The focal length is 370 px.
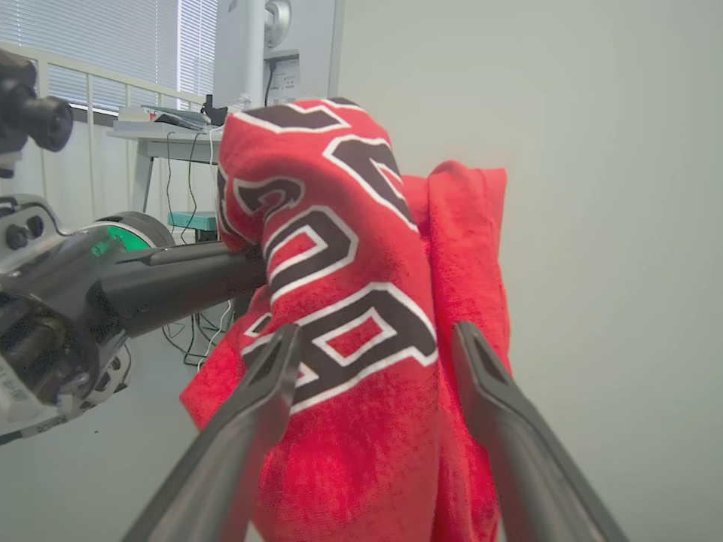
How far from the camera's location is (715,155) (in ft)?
1.660

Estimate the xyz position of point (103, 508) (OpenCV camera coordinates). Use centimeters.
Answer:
(-47.9, 44.1, 68.1)

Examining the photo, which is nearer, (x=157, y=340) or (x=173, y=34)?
(x=157, y=340)

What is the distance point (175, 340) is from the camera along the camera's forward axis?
1.405 m

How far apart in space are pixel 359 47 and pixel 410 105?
174mm

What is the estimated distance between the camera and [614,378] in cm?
60.9

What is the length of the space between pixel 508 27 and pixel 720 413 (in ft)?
2.319

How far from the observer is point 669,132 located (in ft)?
1.736

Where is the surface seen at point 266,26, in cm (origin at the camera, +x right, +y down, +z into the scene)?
(-24.9, -64.3, 96.9)

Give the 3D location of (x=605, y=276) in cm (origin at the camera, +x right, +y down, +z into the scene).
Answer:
(39.9, 1.0, 59.8)

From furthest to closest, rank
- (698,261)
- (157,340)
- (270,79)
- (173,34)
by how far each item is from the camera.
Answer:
(173,34) → (157,340) → (270,79) → (698,261)

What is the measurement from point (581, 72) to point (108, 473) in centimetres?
115.8

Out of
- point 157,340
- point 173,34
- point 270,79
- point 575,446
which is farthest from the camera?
point 173,34

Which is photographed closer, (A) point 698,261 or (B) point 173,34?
(A) point 698,261

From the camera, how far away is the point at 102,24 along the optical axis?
4.757ft

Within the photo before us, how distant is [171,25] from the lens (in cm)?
159.0

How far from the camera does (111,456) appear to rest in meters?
0.812

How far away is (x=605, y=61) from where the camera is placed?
21.91 inches

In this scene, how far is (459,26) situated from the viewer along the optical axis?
65.8cm

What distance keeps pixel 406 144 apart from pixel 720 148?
1.609 ft

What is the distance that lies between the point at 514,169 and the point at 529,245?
5.31 inches

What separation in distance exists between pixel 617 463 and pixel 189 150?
4.052 ft

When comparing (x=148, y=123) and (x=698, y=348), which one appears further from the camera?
(x=148, y=123)
